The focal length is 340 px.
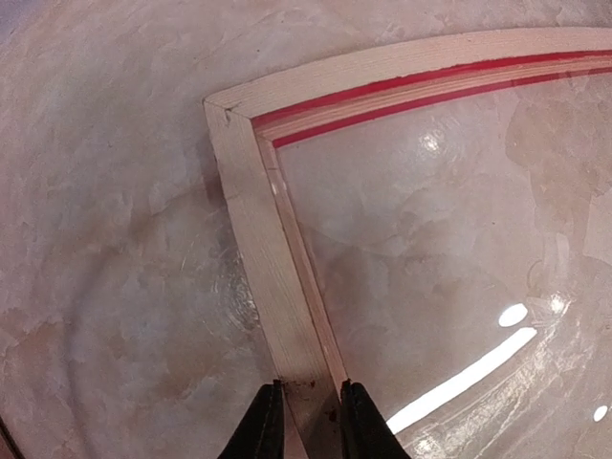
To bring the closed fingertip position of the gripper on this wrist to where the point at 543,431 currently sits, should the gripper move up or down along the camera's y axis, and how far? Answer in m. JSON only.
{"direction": "down", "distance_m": 0.038}

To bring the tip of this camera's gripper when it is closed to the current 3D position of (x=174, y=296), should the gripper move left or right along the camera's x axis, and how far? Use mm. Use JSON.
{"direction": "left", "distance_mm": 52}

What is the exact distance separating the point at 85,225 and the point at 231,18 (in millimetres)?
118

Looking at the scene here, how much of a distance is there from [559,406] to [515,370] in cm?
3.5

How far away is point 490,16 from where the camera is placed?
0.135 m

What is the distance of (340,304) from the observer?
0.117 metres

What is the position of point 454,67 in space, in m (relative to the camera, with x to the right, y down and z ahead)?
(0.062, -0.069, 0.122)

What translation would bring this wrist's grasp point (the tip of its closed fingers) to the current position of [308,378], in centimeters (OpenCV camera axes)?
(-0.1, -0.4, 0.6)

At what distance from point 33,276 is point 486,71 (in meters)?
0.232

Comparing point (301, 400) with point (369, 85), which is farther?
point (369, 85)

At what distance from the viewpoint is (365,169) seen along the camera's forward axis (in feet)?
0.408

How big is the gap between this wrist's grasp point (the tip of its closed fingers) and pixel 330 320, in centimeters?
3.0

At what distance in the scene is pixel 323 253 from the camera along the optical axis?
4.74 inches

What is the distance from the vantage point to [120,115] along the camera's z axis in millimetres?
134

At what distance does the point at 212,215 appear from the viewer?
0.124 m

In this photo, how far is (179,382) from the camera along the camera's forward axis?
0.115 meters

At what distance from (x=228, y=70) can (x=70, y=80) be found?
0.312ft

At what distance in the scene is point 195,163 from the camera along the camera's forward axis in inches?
5.04

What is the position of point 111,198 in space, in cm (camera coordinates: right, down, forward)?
(-8.4, -1.4, 12.8)

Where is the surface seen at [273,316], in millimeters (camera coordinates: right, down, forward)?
(-11, 27, 106)

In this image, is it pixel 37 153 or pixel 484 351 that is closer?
pixel 484 351

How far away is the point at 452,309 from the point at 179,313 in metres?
0.102

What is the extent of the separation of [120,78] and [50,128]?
1.88 inches

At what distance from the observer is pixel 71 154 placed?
0.132m
